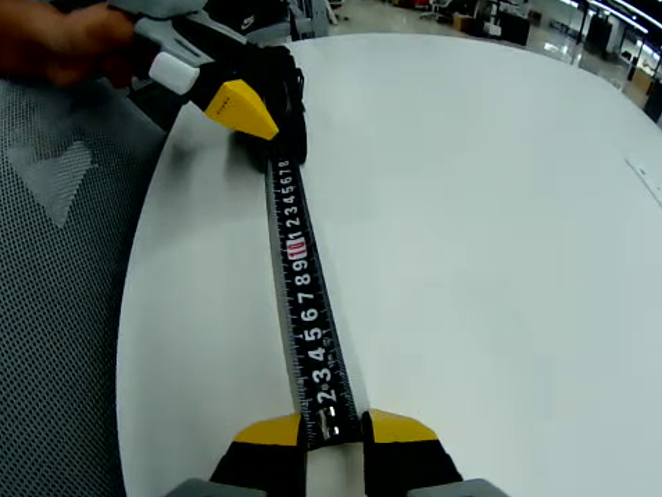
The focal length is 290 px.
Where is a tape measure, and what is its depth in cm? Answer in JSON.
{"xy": [315, 363], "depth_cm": 12.7}
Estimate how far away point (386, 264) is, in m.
0.168
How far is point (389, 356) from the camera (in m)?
0.142
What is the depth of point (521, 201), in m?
0.191
